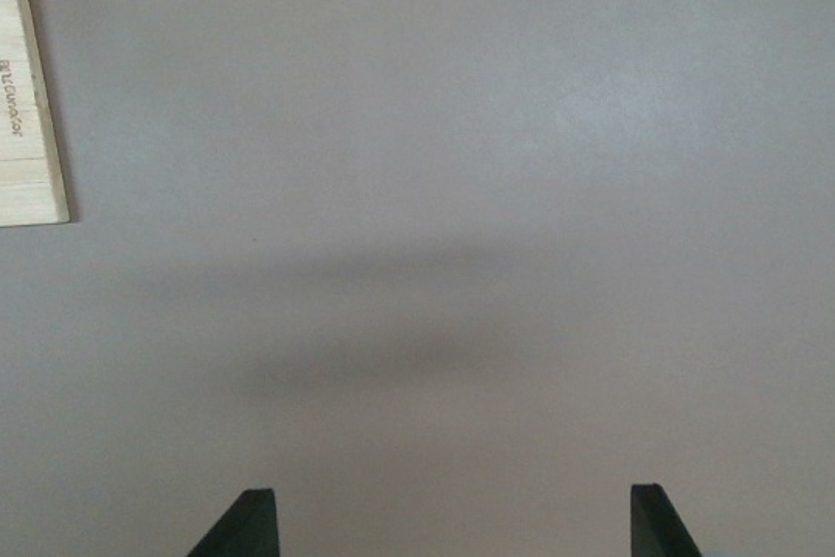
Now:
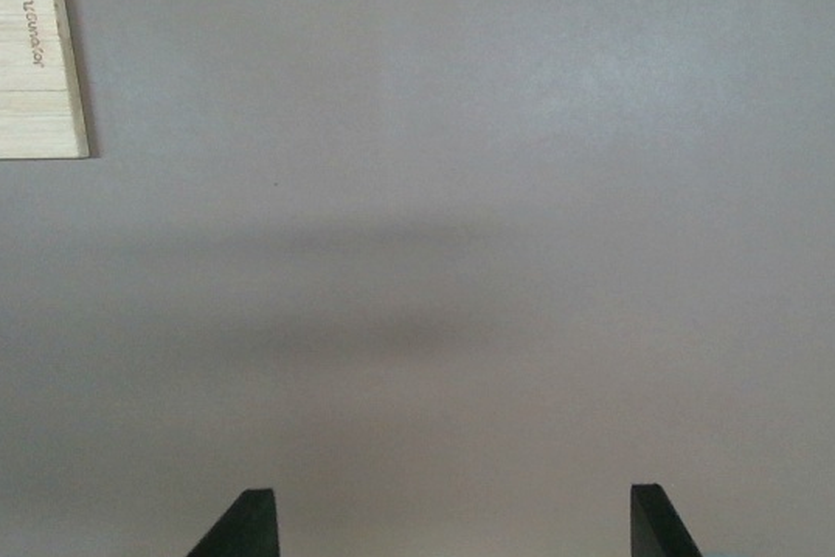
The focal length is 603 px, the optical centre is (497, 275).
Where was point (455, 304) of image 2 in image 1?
[440, 353]
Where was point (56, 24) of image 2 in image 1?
[33, 94]
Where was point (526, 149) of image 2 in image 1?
[503, 193]
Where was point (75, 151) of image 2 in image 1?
[54, 216]
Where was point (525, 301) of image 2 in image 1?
[510, 346]
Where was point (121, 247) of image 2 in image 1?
[104, 309]
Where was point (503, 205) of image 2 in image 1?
[483, 250]
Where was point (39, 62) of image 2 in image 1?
[18, 132]
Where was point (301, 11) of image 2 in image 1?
[273, 69]
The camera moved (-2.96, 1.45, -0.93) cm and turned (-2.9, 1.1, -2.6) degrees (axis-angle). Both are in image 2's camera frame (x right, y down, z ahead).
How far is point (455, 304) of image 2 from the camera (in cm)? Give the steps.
In image 1: (440, 353)
Lens distortion: small
Without the rotation = (440, 353) rotated by (2.9, -1.1, 2.6) degrees = (426, 319)
Disparity in x = 426 − 455 = -29 px
Pixels from centre = 426 − 497 = -71 px
Depth = (focal length × move right − pixels from centre × move ahead) / disparity = (603 × (-2.96) − (-71) × (-0.93)) / (-29) = (-1784.88 − 66.03) / (-29) = -1850.91 / (-29) = 63.8 cm
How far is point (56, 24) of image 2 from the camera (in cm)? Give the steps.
In image 1: (33, 94)
Lens distortion: small
Without the rotation = (33, 94) rotated by (2.9, -1.1, 2.6) degrees = (15, 35)
Disparity in x = 15 − 56 = -41 px
Pixels from centre = 15 − 497 = -482 px
Depth = (focal length × move right − pixels from centre × move ahead) / disparity = (603 × (-2.96) − (-482) × (-0.93)) / (-41) = (-1784.88 − 448.26) / (-41) = -2233.14 / (-41) = 54.5 cm
